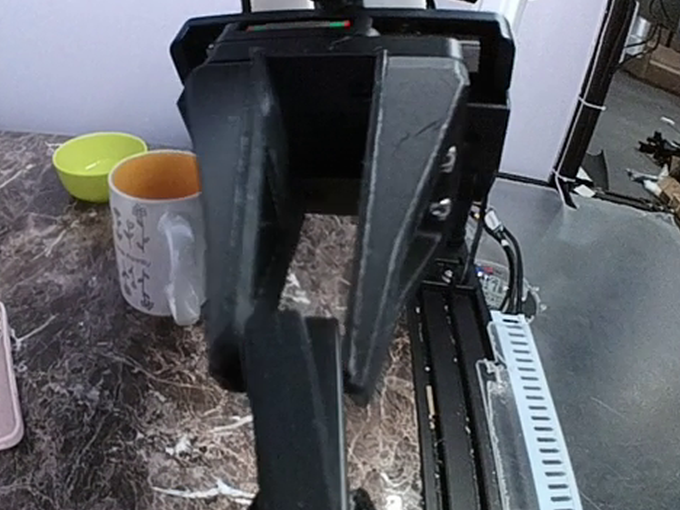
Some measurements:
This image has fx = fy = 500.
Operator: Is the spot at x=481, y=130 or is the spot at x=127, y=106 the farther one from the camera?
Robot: spot at x=127, y=106
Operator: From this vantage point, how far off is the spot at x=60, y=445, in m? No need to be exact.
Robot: 0.29
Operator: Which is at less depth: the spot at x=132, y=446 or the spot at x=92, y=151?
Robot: spot at x=132, y=446
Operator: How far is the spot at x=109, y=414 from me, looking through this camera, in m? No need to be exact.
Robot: 0.32
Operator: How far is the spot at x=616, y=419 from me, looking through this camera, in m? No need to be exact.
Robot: 0.39
